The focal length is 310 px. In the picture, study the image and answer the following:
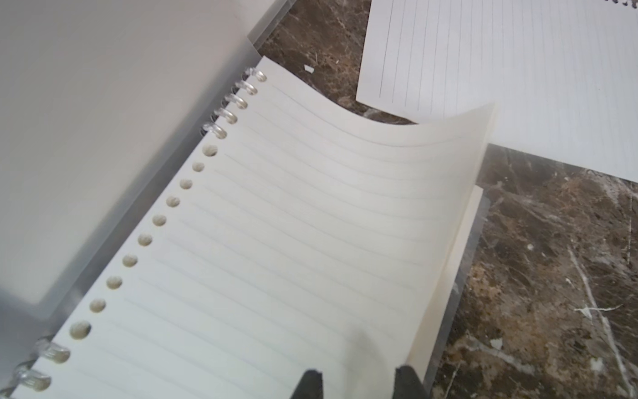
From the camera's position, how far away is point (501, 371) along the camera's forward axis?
0.14 meters

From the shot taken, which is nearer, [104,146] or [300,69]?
[104,146]

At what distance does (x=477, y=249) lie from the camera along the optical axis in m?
0.16

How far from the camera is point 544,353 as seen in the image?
148 millimetres

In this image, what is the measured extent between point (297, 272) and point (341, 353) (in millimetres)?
40

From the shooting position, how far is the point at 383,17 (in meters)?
0.21

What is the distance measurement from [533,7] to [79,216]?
33.1cm

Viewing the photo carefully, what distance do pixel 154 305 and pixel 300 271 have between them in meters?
0.06

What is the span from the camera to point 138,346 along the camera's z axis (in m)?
0.14

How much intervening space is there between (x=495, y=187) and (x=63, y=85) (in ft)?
0.79

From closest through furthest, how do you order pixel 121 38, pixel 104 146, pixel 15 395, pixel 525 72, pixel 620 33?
pixel 15 395
pixel 104 146
pixel 121 38
pixel 525 72
pixel 620 33

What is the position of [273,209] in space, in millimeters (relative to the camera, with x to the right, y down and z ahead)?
(-22, 5, 159)

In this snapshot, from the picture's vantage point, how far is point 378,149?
0.17 meters

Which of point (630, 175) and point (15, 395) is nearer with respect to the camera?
point (15, 395)

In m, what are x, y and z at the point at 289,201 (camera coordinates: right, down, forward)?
(-0.014, 0.001, 0.161)

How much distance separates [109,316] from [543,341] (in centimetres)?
21.2

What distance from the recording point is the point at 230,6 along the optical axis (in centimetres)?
19.8

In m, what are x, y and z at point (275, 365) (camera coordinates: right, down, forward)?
(-0.018, 0.068, 0.136)

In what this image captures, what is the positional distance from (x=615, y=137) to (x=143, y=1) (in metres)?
0.32

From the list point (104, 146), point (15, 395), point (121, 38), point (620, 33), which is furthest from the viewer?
point (620, 33)

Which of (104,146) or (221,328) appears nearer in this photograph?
(221,328)

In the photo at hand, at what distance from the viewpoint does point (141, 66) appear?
0.18 metres

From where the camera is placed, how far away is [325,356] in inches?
5.43
